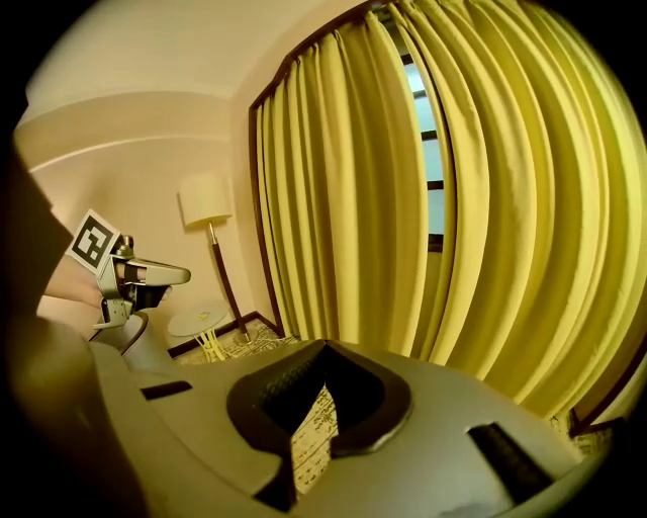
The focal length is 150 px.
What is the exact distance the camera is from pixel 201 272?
1274 millimetres

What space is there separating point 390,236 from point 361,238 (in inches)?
5.69

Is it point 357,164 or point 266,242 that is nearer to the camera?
point 357,164

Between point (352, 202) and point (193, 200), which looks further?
point (193, 200)

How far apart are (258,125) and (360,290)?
1483mm

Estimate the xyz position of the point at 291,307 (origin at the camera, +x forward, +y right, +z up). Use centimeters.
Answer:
(131.2, -30.0, -41.4)

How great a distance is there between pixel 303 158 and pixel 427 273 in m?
0.976

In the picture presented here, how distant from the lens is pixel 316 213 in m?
0.854

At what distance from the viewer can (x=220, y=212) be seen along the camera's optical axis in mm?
1083

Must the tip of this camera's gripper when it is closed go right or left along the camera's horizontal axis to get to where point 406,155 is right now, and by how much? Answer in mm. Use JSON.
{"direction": "right", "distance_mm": 308}

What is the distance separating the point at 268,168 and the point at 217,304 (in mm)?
1135

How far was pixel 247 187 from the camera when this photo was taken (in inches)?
47.60

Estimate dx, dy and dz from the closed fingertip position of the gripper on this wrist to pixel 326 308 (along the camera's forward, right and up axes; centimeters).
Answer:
(91.7, 1.2, -27.3)

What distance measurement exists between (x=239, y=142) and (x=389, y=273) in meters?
1.788

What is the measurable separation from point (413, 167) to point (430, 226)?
1.157 ft

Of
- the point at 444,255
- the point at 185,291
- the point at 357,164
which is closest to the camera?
the point at 444,255

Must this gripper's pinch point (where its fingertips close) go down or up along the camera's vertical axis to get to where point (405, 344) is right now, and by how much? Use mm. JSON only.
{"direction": "down", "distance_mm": 343}

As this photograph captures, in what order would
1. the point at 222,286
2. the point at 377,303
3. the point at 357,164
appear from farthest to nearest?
the point at 222,286, the point at 377,303, the point at 357,164

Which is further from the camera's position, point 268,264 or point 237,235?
point 237,235

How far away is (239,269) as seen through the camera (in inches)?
63.43

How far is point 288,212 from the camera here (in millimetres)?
1016

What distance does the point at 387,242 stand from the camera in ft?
2.340

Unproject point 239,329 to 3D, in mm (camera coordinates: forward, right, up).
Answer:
(1649, -1065, -848)

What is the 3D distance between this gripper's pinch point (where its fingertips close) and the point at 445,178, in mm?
673

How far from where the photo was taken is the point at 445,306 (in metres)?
0.551

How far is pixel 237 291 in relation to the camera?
5.268 ft

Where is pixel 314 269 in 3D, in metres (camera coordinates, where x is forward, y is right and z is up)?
(1.016, -0.070, -0.060)
